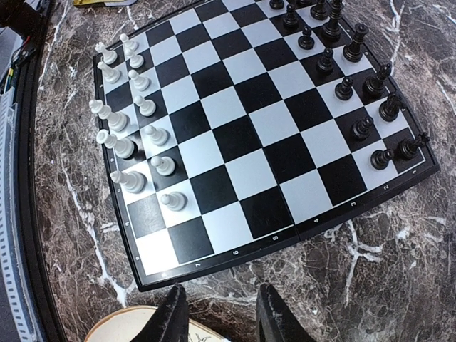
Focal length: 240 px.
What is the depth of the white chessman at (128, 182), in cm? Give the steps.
Real size ≈ 1.6 cm
Opposite edges: (128, 172), (128, 191)
Size in the image = 191 - 172 = 19 px
Depth = focal length · real size / size in the image = 240 · 1.6 / 19 = 20.2 cm
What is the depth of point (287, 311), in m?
0.070
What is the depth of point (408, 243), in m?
0.161
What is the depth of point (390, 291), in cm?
15.6
